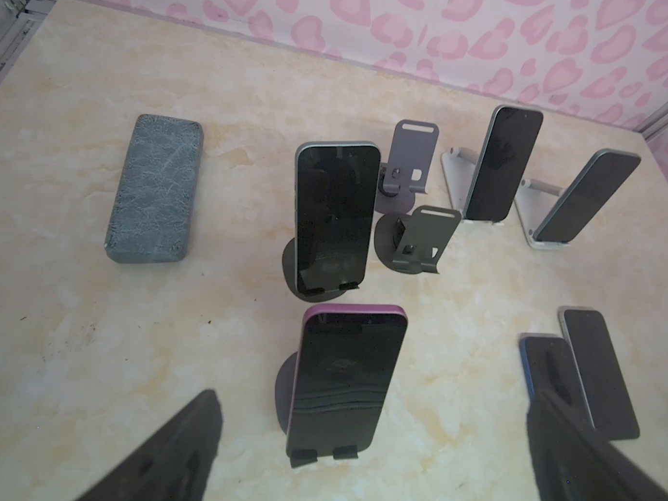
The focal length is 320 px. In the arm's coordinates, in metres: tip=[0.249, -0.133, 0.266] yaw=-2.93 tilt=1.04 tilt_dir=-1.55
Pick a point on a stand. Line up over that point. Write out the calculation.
Stand: at (409, 239)
Spot straight below the gripper: (300, 423)
Gap right in the picture ~ 0.104 m
Gap up in the picture ~ 0.168 m
Picture right, in the arm's axes = (cos(yaw), sin(yaw)) = (cos(-2.93), sin(-2.93)) = (-0.978, -0.210)
Picture up, in the arm's axes = (-sin(yaw), cos(yaw)) = (0.210, -0.978)
Move = gap right * picture right + gap up * picture up = 0.104 * (-0.978, -0.210) + 0.168 * (0.210, -0.978) = (-0.066, -0.186) m
Goal = tip + move = (0.249, -0.133) + (-0.066, -0.186) = (0.183, -0.319) m
Length of the move = sqrt((-0.066)**2 + (-0.186)**2) = 0.197 m
Lined up before the move (within 0.02 m)? 0.197 >= 0.02, so no
